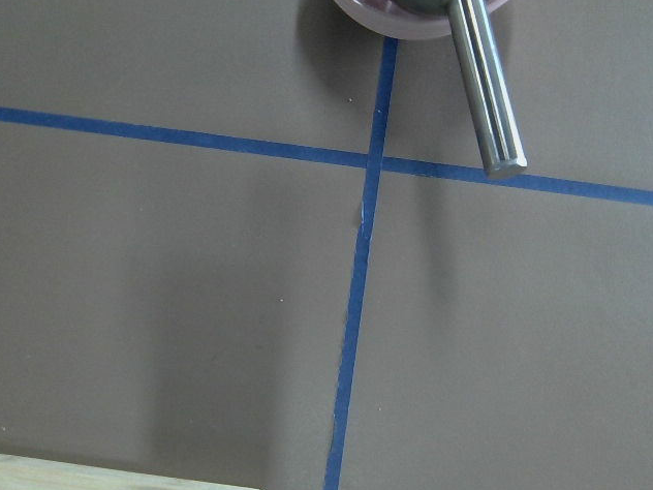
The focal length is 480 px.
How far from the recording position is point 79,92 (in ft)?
1.112

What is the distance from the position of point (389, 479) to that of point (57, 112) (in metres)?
0.347

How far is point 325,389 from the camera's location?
33.2 cm

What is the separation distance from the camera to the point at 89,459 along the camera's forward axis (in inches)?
13.08

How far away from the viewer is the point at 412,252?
13.14 inches

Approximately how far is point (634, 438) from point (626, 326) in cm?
7.8

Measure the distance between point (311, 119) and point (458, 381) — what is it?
8.26 inches

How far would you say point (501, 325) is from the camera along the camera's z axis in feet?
1.089

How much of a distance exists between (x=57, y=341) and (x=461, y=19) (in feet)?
1.075

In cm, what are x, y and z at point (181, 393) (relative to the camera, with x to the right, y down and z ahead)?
(-10.1, 10.3, 33.3)

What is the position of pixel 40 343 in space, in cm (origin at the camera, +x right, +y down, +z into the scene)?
(-20.1, 6.9, 33.5)

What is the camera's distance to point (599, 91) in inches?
13.21

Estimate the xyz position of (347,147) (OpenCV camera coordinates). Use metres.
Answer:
(0.015, -0.069, 0.336)

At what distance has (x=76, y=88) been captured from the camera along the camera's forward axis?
1.112 ft

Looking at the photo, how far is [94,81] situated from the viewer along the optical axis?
339 millimetres

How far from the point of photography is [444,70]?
33.7cm

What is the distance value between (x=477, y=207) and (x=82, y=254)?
0.280 m

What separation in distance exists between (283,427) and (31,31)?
0.334 meters
